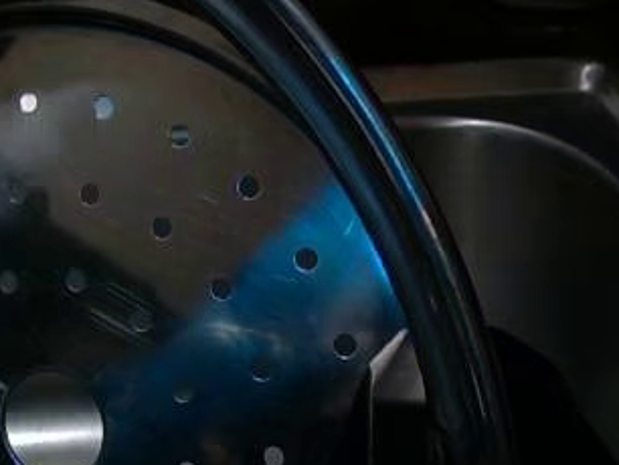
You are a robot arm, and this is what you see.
the surface at x=310, y=269 z-depth (m)	0.12
the surface at x=259, y=415 z-depth (m)	0.13
the surface at x=571, y=207 z-depth (m)	0.34
the surface at x=470, y=142 z-depth (m)	0.37
the surface at x=599, y=112 z-depth (m)	0.36
